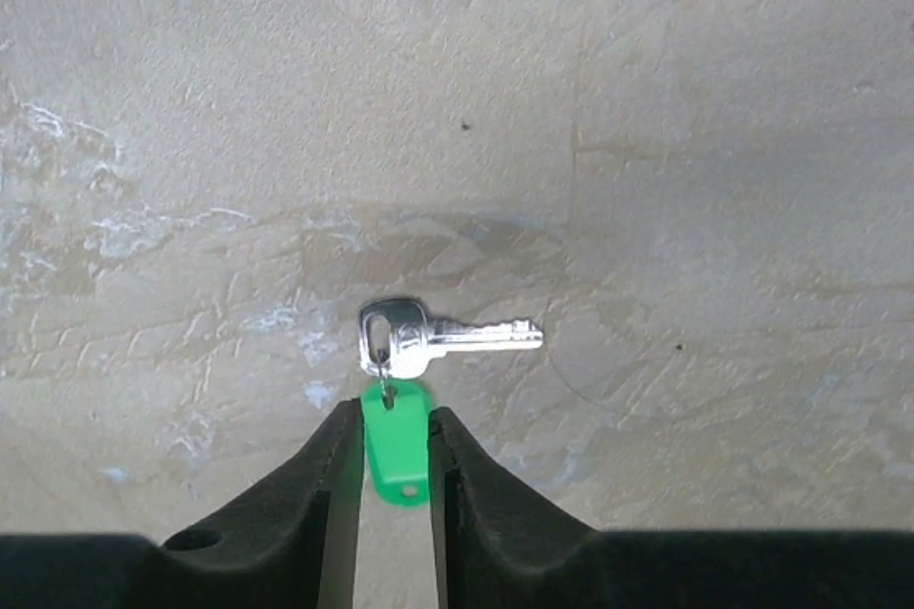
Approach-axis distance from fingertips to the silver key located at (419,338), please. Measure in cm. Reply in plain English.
Counting only the direction the gripper points, the silver key located at (419,338) is ahead of the jaw tips by 3.9 cm.
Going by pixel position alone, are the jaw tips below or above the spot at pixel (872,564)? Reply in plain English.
The jaw tips appear above the spot at pixel (872,564) in the 2D image.
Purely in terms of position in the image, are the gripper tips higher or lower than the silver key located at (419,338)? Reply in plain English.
In the image, the gripper tips appear lower than the silver key located at (419,338).
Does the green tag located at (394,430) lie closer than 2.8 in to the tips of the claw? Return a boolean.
true
